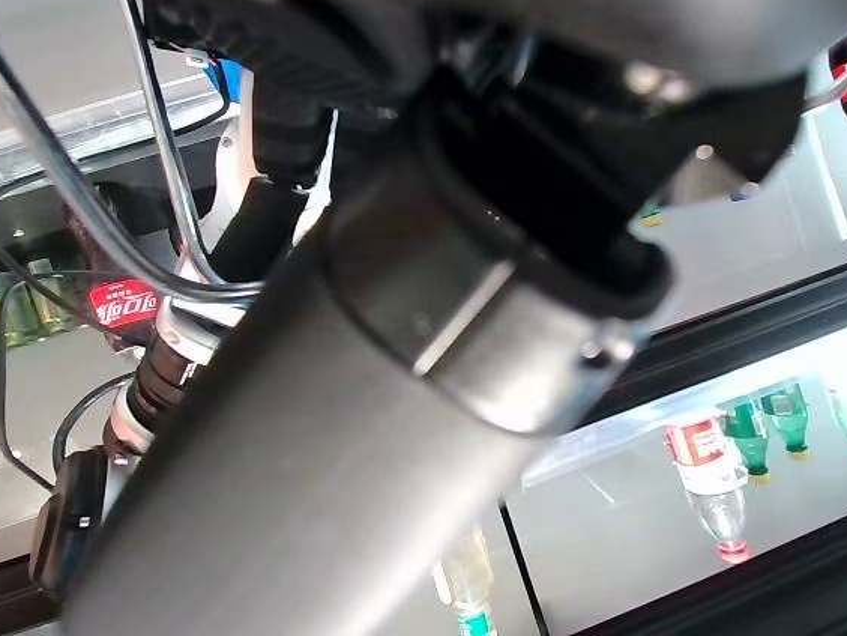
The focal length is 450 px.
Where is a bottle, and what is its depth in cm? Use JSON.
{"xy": [463, 575], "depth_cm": 46.0}
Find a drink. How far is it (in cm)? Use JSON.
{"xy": [790, 406], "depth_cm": 61.7}
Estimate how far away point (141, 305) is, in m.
0.459
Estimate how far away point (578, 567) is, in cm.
68.4
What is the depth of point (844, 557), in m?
0.627
